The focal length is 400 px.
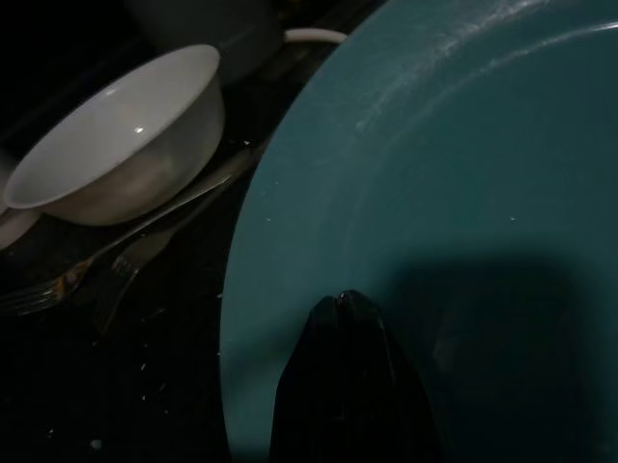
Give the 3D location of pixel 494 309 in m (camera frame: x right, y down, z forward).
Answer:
(0.043, 0.019, 0.093)

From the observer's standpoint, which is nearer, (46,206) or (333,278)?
(333,278)

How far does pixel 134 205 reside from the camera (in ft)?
0.73

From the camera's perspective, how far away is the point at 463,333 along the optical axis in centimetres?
9.3

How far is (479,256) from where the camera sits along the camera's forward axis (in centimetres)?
9.9

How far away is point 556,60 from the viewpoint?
106 millimetres

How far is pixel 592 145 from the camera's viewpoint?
9.9cm

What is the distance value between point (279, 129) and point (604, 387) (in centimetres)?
10.4

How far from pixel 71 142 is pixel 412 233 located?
26.0 cm

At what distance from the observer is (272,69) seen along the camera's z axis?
11.84 inches

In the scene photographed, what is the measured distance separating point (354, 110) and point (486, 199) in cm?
4.8

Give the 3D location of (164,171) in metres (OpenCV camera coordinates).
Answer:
(-0.081, -0.032, 0.213)

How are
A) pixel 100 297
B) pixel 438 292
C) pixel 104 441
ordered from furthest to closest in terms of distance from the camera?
1. pixel 100 297
2. pixel 104 441
3. pixel 438 292

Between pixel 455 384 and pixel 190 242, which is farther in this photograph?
pixel 190 242

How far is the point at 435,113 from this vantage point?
0.391ft

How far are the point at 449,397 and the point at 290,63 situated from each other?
268mm

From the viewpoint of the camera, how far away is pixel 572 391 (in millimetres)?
79

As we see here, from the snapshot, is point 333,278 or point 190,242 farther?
point 190,242

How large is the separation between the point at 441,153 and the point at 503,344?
56 millimetres

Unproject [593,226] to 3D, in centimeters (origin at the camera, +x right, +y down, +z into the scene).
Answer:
(6.6, -0.1, 9.1)

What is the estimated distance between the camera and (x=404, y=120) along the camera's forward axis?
0.400 ft

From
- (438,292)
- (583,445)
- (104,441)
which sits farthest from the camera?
(104,441)

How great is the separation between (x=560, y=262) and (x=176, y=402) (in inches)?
5.02
